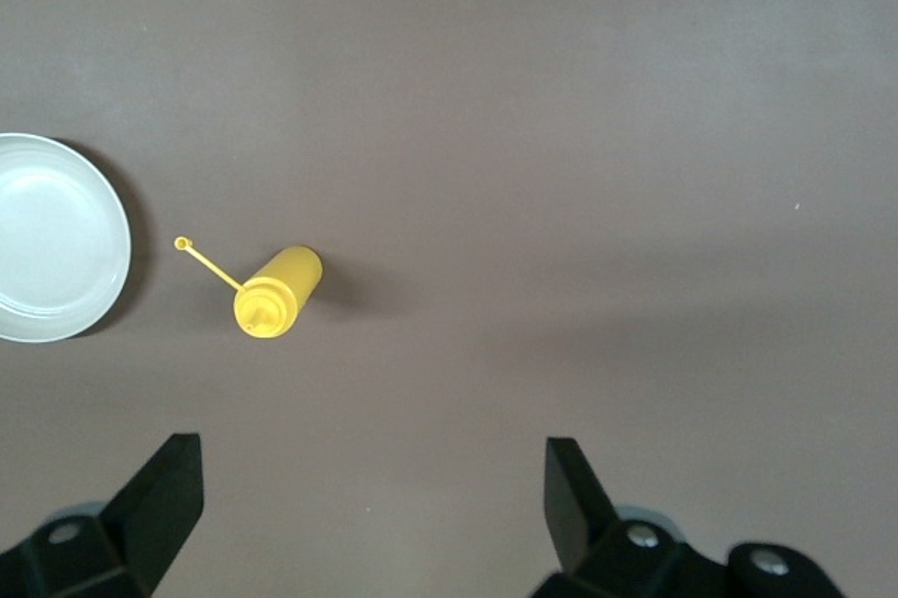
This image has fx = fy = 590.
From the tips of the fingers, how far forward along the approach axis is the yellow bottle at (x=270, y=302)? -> 26.1 cm.
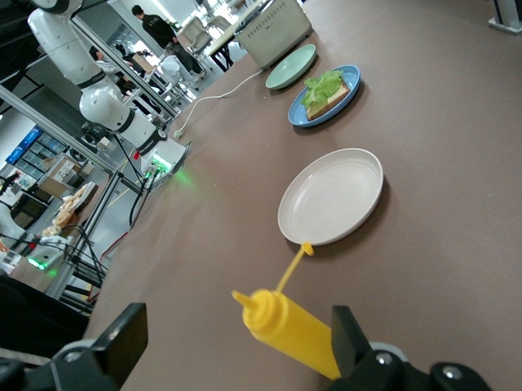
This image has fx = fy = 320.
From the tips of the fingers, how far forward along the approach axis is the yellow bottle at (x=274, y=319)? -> 11.1 cm.
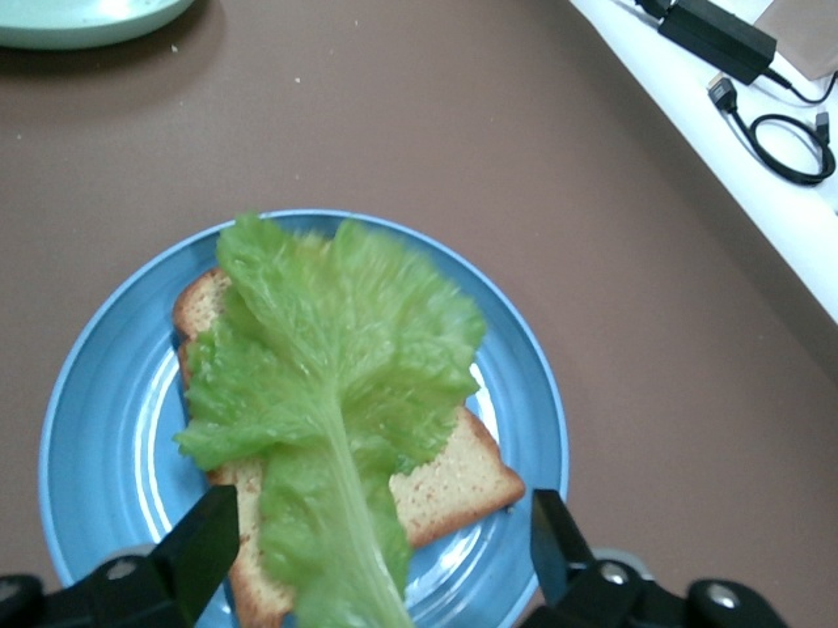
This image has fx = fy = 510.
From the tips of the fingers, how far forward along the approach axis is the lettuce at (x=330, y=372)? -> 2.9 cm.
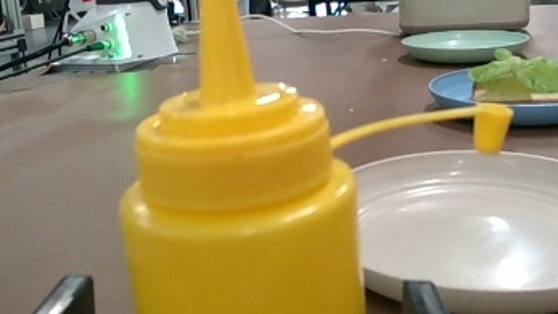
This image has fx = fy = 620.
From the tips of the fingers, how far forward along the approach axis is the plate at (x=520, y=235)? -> 19.8 cm.
